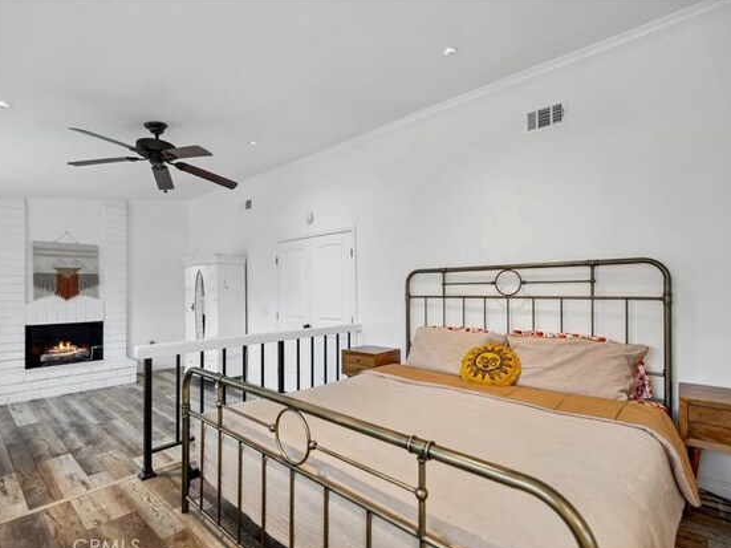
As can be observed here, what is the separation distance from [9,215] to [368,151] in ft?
16.3

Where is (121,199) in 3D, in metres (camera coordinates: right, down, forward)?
(-3.75, -1.14, 6.16)

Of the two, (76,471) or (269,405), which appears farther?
(76,471)

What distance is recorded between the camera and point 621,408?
2.03m

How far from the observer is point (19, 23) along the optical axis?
2.11 m

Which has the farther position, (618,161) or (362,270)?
(362,270)

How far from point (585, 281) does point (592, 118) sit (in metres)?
1.10

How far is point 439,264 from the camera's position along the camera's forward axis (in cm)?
343

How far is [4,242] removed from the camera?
532cm

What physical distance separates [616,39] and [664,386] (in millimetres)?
2181

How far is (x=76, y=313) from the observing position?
577 centimetres

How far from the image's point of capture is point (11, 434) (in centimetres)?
381

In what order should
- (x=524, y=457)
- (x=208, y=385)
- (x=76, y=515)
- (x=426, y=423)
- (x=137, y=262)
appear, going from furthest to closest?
1. (x=137, y=262)
2. (x=208, y=385)
3. (x=76, y=515)
4. (x=426, y=423)
5. (x=524, y=457)

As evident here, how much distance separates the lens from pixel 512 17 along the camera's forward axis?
2.26m

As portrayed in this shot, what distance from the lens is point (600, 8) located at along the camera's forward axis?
2211 millimetres

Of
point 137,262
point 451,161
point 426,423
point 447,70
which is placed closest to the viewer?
point 426,423

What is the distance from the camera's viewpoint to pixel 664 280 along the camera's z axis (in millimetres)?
2344

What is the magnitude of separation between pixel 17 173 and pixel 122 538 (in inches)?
170

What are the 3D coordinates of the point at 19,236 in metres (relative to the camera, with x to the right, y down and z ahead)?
(-4.65, -0.50, 5.41)

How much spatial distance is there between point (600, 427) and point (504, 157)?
6.69 feet

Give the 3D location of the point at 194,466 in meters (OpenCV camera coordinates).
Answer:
(-1.23, 1.39, 2.86)

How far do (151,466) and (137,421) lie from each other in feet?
5.20

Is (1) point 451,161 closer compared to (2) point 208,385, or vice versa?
(1) point 451,161
